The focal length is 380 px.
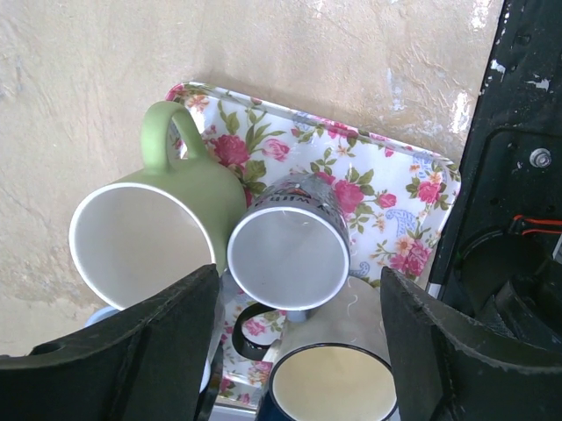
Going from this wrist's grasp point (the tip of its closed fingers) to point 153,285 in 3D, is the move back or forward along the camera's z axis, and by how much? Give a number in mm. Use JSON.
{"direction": "forward", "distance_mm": 80}

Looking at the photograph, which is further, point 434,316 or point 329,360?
point 329,360

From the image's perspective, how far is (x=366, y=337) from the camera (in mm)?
240

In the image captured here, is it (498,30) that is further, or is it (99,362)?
(498,30)

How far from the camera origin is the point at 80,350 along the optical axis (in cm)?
7.4

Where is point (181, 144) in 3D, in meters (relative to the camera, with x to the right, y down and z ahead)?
(-0.071, -0.048, 0.283)

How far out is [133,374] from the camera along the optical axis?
0.270 ft

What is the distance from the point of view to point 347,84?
250mm

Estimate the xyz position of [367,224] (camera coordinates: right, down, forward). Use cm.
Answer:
(6.7, 1.1, 28.4)

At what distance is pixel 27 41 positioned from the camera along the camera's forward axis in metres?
0.28

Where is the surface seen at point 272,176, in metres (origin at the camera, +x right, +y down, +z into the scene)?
(-0.005, -0.025, 0.284)

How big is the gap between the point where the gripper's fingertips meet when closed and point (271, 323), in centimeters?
20.8

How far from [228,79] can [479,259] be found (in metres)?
0.22

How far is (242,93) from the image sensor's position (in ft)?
0.88

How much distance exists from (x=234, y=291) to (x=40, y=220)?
18.0 centimetres

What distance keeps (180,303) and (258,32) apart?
20.0 centimetres

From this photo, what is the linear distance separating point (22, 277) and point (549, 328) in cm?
43.1

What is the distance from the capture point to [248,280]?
22.0 centimetres

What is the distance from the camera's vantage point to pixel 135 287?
22.6cm

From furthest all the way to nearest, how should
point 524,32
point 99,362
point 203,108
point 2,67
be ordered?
point 2,67 → point 203,108 → point 524,32 → point 99,362

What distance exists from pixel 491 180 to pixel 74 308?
0.39 m

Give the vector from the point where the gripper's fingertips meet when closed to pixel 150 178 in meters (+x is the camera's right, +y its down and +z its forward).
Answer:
(-0.072, -0.042, 0.050)

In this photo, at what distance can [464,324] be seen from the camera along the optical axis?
3.34 inches

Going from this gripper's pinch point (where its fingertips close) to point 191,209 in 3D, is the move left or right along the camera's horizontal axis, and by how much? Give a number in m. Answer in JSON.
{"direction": "left", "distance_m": 0.051}

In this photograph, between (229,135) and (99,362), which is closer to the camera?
(99,362)

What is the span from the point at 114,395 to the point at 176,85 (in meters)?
0.23

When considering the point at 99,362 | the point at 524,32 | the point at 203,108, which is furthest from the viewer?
the point at 203,108
